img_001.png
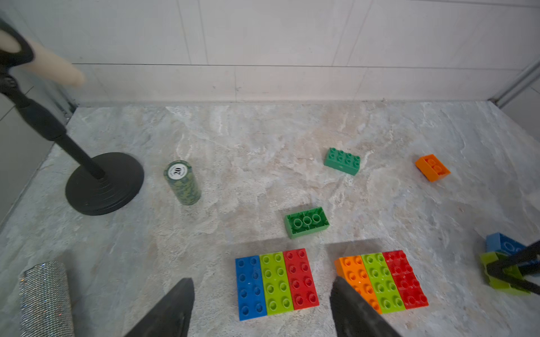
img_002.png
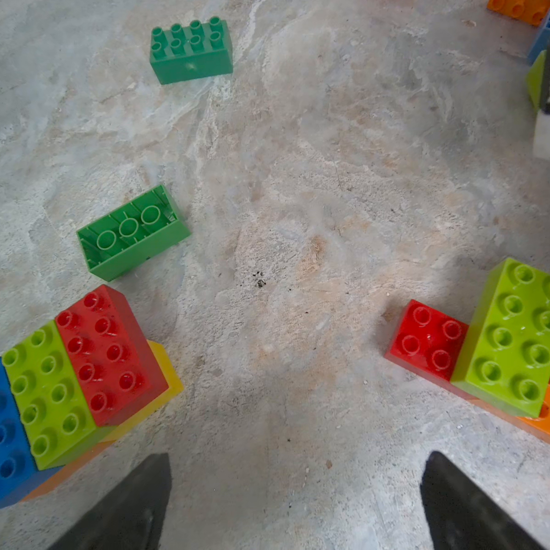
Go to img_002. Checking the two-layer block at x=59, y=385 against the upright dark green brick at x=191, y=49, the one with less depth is the two-layer block.
